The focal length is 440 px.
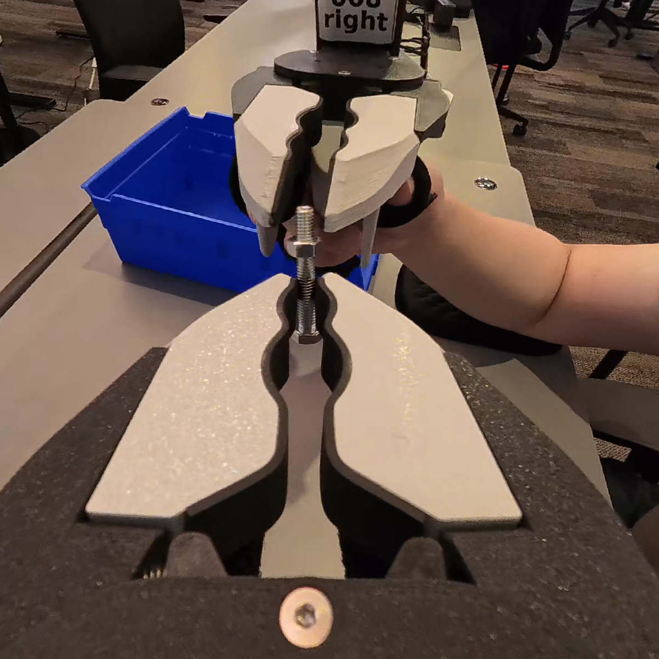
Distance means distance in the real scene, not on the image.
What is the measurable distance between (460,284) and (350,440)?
0.324 metres

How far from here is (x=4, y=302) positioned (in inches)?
17.38

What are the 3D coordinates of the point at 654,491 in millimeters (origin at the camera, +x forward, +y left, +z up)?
(546, -379, -186)

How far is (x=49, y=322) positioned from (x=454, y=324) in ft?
1.336

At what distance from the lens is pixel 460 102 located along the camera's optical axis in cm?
99.6

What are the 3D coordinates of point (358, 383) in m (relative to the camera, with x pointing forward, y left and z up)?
(0.088, -0.006, -0.010)

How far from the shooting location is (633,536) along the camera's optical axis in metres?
0.463

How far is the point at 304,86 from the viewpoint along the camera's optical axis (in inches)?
7.66

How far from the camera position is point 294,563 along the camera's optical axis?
32.1cm

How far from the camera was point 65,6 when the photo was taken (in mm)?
3251

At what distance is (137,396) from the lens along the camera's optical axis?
0.082m

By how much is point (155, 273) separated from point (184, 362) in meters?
0.440

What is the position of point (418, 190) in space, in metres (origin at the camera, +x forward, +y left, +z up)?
(0.204, -0.041, 0.065)

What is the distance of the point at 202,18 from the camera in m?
3.332

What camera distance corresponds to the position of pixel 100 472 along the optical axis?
0.226 feet
